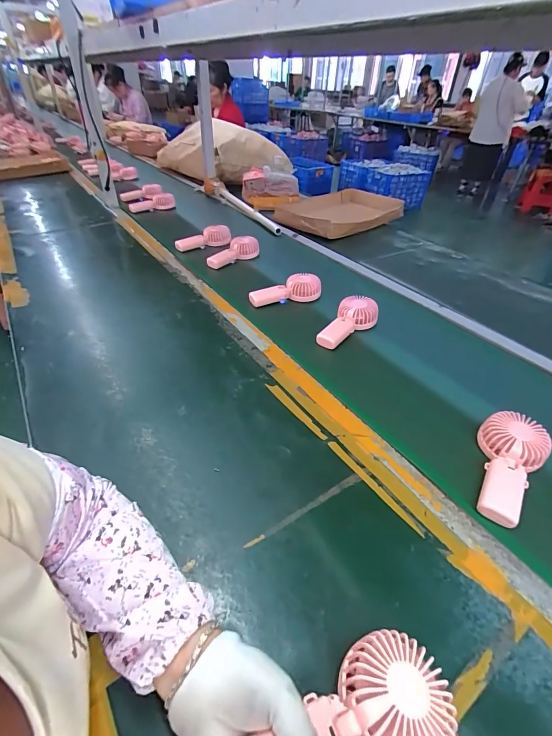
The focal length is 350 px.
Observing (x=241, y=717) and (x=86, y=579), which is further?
(x=86, y=579)

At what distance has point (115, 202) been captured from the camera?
1353 mm

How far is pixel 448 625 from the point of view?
1.155 ft

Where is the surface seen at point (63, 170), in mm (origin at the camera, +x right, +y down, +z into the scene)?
(-1036, -962, 1700)

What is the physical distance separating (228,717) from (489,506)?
1.201 feet

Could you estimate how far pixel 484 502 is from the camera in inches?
17.46

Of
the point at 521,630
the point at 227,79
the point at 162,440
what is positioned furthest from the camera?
the point at 227,79

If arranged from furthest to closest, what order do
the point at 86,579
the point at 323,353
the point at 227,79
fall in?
the point at 227,79 > the point at 323,353 > the point at 86,579

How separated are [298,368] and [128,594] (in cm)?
43.7

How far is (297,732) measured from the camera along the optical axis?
0.775 ft

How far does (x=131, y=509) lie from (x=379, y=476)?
31.6 cm

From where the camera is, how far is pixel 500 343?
2.377ft

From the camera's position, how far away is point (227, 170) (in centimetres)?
150.9

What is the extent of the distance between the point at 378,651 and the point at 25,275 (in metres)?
1.08

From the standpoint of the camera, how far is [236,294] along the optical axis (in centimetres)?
91.5

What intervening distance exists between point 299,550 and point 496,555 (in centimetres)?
23.0

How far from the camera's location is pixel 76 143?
208.6cm

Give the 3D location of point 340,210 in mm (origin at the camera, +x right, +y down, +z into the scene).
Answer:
(265, -648, 1433)

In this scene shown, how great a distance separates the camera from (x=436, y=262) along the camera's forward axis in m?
1.08

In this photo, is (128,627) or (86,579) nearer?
(128,627)

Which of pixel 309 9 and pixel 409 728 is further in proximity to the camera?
pixel 309 9

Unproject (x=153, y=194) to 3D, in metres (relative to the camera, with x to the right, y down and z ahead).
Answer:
(-0.484, -0.682, 1.376)

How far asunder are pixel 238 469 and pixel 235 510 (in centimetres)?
6.0
